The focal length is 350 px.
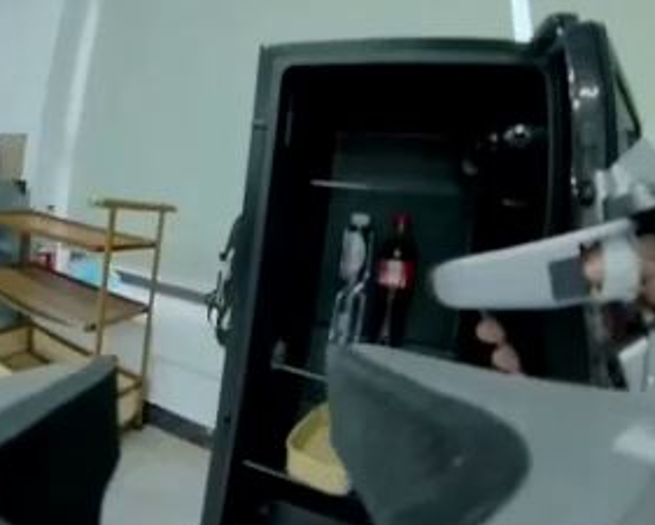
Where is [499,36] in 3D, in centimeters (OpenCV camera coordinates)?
(57.9, -65.1, 96.1)

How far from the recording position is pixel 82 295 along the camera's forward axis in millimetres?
976

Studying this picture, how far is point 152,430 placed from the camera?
3.539ft

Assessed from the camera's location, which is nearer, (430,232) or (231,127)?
(430,232)

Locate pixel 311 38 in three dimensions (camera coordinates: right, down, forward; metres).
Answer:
(-0.017, -0.731, 1.030)

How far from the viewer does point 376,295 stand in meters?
0.672

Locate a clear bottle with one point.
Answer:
(355,271)

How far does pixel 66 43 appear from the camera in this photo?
0.998m

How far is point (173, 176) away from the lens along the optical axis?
1.166 m

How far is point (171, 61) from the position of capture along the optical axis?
1099mm

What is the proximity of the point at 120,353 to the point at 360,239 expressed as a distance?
94.0 cm

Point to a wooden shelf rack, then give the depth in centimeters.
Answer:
(66, 292), 95.2 centimeters

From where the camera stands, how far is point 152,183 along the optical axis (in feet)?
3.880

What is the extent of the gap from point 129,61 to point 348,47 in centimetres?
123.7

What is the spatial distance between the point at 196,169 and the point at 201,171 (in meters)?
0.021

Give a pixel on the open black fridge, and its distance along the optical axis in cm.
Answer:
[257, 360], 48.9 cm

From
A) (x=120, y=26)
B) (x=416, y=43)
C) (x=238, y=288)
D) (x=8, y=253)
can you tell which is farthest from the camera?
(x=120, y=26)

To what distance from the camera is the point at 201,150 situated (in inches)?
44.88

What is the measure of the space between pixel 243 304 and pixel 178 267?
884 mm

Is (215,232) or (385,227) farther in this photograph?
(215,232)
